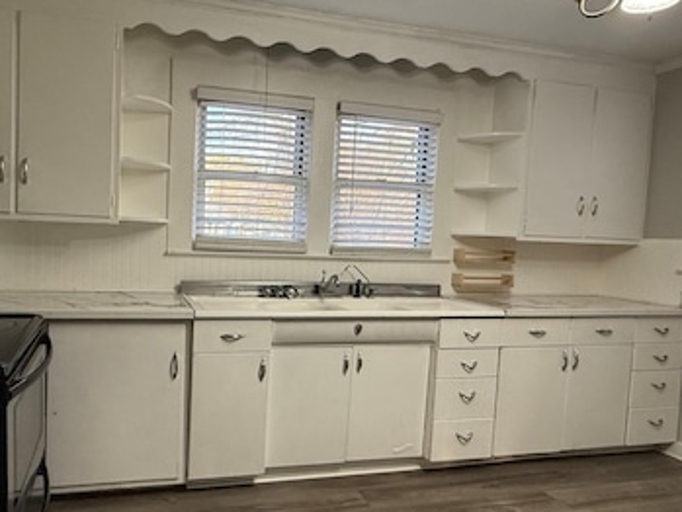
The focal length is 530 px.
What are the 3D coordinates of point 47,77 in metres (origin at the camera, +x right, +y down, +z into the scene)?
(-1.38, -0.84, 2.32)

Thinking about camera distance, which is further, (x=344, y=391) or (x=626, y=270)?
(x=626, y=270)

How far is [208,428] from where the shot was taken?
2453 mm

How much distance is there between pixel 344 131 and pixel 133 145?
50.6 inches

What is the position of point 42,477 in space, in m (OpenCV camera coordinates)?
(-1.15, 0.86, 1.85)

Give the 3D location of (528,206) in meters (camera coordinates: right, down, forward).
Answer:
(1.10, -0.30, 3.57)

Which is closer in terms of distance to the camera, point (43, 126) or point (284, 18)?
point (43, 126)

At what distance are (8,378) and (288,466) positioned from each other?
68.0 inches

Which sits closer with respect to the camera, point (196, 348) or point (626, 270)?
point (196, 348)

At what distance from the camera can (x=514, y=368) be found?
3216 millimetres

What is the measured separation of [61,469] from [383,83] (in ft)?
9.24

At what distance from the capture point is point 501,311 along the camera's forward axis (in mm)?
3139

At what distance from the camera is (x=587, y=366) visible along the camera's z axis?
3.43 meters

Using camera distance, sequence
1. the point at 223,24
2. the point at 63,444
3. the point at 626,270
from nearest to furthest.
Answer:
the point at 63,444
the point at 223,24
the point at 626,270

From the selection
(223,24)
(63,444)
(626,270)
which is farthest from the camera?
(626,270)

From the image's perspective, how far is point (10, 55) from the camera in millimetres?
2239

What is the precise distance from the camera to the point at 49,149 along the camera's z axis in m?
2.34

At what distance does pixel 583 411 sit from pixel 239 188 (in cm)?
242

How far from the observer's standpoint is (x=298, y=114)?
10.6 ft

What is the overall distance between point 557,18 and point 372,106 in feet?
3.40

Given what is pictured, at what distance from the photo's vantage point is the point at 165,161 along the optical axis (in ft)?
9.39

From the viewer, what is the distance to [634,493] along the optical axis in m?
3.06

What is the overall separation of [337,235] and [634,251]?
211 cm
